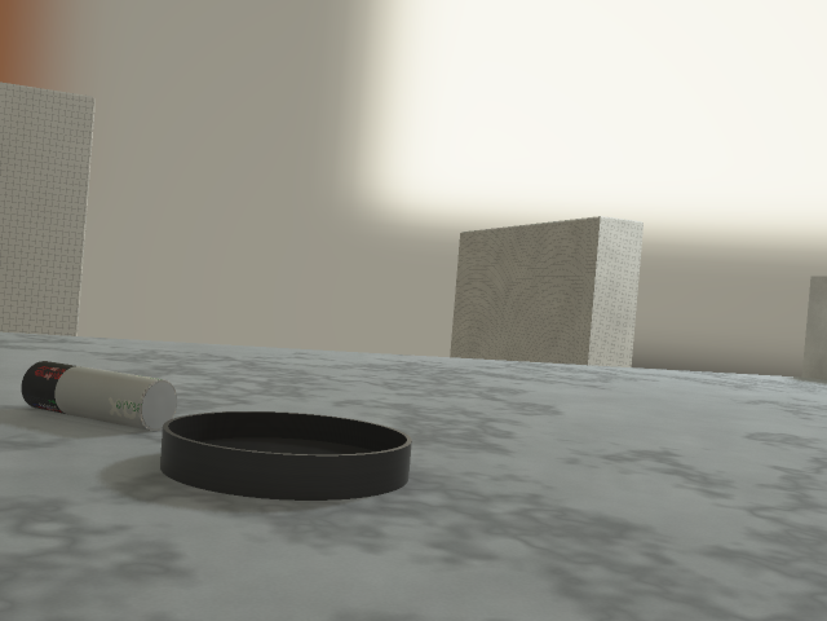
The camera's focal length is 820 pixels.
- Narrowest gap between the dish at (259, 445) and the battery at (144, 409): 4 centimeters
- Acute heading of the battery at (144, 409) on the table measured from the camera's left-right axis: 27 deg
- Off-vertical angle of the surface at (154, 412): 0 deg
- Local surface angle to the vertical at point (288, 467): 0 deg
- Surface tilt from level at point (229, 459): 90 deg
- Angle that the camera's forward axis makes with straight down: 89 deg
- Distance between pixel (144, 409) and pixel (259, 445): 6 centimeters
